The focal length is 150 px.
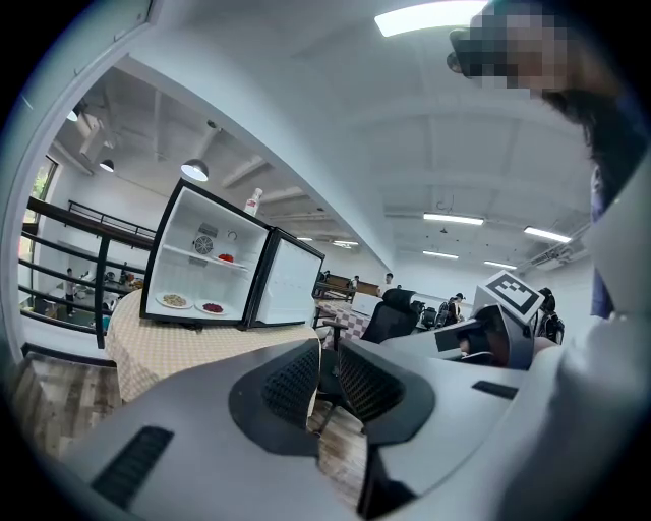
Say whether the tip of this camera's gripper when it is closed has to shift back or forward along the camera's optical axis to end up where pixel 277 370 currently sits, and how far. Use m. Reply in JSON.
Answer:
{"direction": "back", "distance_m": 0.044}

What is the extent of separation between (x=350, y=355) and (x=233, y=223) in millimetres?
711

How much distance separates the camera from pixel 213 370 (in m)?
0.05

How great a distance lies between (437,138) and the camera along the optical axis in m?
1.77

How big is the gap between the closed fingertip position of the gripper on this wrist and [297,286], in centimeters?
71.2

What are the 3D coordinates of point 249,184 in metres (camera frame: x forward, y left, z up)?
(4.138, 2.346, 2.362)

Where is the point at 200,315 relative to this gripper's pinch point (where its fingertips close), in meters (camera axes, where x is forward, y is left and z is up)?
(0.362, 0.485, -0.153)

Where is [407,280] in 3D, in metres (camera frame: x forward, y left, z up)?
(5.620, -3.174, -0.731)

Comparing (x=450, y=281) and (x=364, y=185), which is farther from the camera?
(x=450, y=281)

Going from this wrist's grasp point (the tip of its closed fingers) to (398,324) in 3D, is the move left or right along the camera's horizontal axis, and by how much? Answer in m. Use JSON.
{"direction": "right", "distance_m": 0.549}

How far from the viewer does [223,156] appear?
2938 mm

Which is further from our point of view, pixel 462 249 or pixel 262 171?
pixel 462 249

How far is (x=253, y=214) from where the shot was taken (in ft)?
2.42

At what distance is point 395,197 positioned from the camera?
11.640 feet

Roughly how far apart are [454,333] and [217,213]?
0.73 metres

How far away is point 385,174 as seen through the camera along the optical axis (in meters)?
2.96

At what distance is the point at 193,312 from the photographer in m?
0.46

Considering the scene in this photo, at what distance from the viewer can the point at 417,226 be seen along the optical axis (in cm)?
424.5

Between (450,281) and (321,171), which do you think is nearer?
(321,171)

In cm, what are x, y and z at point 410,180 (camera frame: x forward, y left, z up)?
(285.4, -180.7, 175.2)

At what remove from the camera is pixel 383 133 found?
207.0 cm

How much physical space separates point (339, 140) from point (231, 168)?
314.1 centimetres

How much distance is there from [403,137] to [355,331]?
3.05 meters

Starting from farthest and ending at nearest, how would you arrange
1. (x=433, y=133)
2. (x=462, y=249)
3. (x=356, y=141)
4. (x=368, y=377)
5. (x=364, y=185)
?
1. (x=462, y=249)
2. (x=364, y=185)
3. (x=356, y=141)
4. (x=433, y=133)
5. (x=368, y=377)

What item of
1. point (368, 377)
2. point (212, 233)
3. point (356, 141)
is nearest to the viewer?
point (368, 377)

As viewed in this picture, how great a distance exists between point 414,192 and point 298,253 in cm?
361.4

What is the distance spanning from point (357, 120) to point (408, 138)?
902 mm
